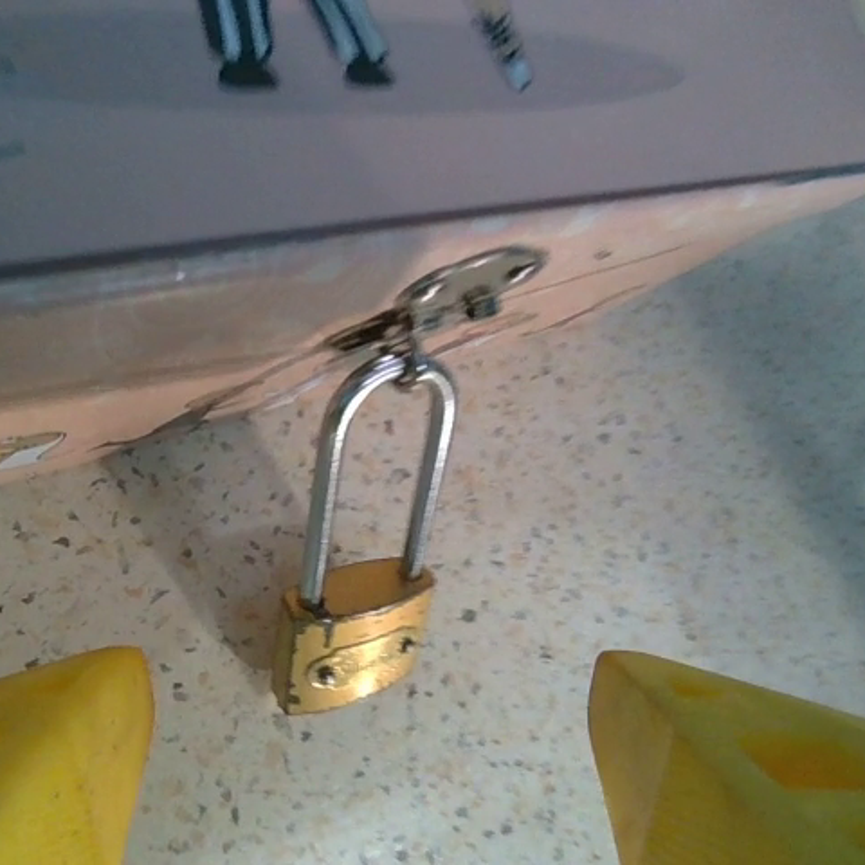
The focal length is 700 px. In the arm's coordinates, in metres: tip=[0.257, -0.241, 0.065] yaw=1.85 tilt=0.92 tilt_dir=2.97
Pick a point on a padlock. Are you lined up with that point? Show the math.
Padlock: pixel (357, 640)
Going straight down, the gripper lands at: (235, 681)
Error right in the picture: about 0.016 m
Error up in the picture: about 0.008 m
Picture right, in the arm's axes = (cos(yaw), sin(yaw)) = (cos(1.85), sin(1.85)) = (-0.276, 0.961)
Picture up, in the arm's axes = (-sin(yaw), cos(yaw)) = (-0.961, -0.276)
Move = error right * picture right + error up * picture up = 0.016 * (-0.276, 0.961) + 0.008 * (-0.961, -0.276) = (-0.012, 0.013) m
New position = tip + move = (0.257, -0.241) + (-0.012, 0.013) = (0.245, -0.228) m
Distance to move = sqrt((-0.012)^2 + 0.013^2) = 0.018 m
Lined up (within 0.02 m)? 0.018 < 0.02, so yes
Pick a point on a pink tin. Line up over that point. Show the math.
Pink tin: pixel (143, 179)
Going straight down, the gripper lands at: (235, 681)
Error right in the picture: about -0.041 m
Error up in the picture: about 0.042 m
Picture right, in the arm's axes = (cos(yaw), sin(yaw)) = (cos(1.85), sin(1.85)) = (-0.276, 0.961)
Picture up, in the arm's axes = (-sin(yaw), cos(yaw)) = (-0.961, -0.276)
Move = error right * picture right + error up * picture up = -0.041 * (-0.276, 0.961) + 0.042 * (-0.961, -0.276) = (-0.029, -0.051) m
New position = tip + move = (0.257, -0.241) + (-0.029, -0.051) = (0.228, -0.292) m
Distance to move = sqrt((-0.029)^2 + (-0.051)^2) = 0.059 m
Lined up before moving (within 0.02 m)? 0.059 >= 0.02, so no
